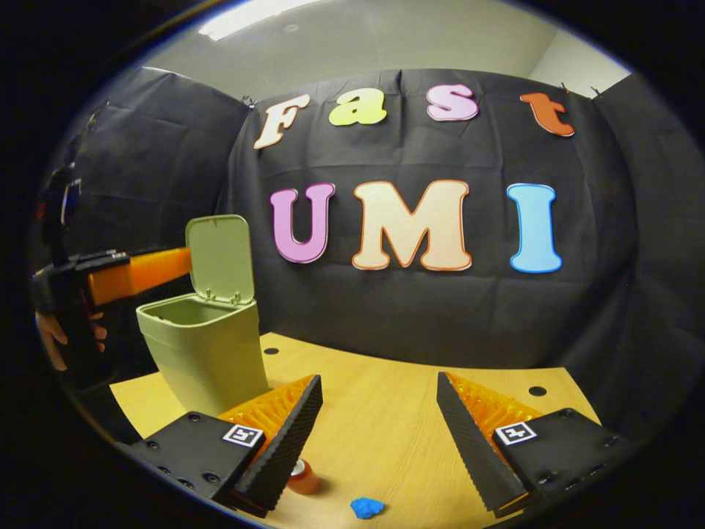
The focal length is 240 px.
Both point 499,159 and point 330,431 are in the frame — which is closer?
point 330,431

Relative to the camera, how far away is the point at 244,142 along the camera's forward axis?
3.064 ft

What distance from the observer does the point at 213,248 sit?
0.454m

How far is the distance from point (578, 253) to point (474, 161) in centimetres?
45.4

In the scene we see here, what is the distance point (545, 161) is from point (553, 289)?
46.7cm

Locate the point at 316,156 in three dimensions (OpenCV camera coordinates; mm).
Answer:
(-144, -458, 786)

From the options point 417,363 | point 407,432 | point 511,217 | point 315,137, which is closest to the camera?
point 407,432

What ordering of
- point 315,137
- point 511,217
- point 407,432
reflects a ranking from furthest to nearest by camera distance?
point 315,137
point 511,217
point 407,432

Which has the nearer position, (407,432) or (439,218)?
(407,432)

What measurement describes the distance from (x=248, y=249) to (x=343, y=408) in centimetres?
45.3

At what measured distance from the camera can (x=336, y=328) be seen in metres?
0.773

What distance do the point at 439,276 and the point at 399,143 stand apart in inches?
20.44

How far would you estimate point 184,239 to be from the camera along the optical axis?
0.827 metres

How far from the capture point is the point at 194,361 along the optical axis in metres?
0.282

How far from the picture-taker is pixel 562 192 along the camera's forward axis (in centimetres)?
46.2

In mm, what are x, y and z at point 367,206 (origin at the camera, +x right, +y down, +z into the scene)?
(44, -206, 716)

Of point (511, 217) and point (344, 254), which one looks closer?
point (511, 217)

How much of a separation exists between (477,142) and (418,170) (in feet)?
0.776

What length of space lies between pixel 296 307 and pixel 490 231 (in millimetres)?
709

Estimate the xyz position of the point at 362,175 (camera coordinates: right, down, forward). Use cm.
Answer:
(2.6, -33.2, 72.4)

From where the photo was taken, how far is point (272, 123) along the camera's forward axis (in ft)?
2.951

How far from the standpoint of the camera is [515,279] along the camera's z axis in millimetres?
533

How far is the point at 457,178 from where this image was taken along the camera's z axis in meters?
0.609
